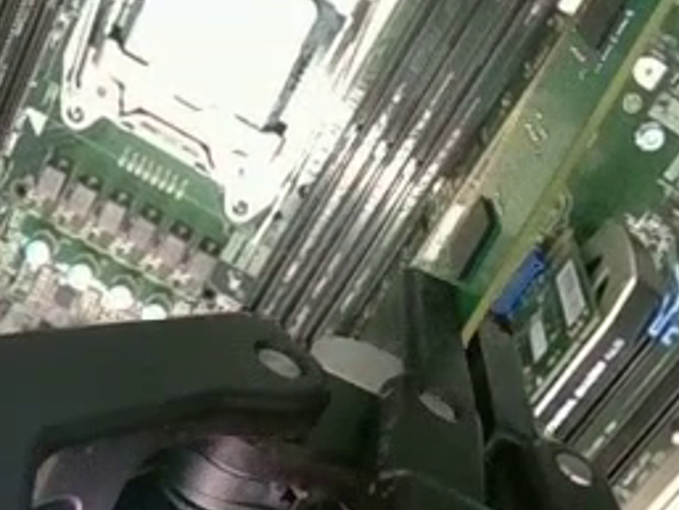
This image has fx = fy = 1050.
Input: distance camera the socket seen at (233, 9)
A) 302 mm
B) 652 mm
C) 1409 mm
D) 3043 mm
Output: A)
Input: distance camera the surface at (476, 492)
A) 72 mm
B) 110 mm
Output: B)
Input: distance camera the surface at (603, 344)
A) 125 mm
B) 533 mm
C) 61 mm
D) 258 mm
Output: D)
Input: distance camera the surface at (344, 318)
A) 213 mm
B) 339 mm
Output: B)
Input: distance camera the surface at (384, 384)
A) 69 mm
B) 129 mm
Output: B)
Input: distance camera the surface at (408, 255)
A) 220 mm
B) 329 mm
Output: B)
